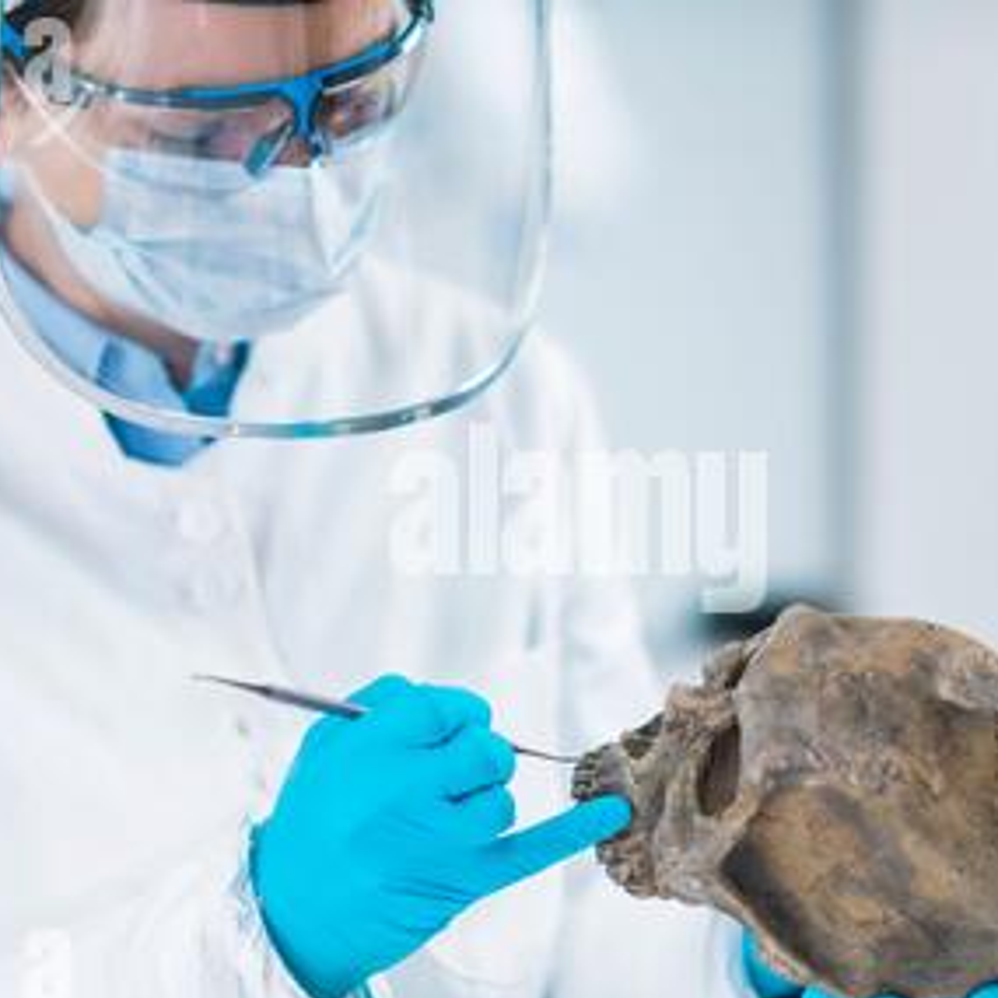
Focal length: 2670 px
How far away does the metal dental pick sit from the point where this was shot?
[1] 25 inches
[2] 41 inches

[2] 41 inches

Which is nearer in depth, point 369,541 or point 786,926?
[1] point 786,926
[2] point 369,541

[1] point 786,926

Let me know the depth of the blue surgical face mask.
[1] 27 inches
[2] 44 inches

[2] 44 inches

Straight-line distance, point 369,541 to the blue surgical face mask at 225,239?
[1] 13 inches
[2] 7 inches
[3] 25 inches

[2] 7 inches

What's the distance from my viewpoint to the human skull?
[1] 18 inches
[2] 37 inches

[2] 37 inches

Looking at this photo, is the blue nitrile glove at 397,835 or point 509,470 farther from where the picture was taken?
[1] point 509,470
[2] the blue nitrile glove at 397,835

[1] point 509,470

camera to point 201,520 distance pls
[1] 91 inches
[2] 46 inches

[2] 46 inches

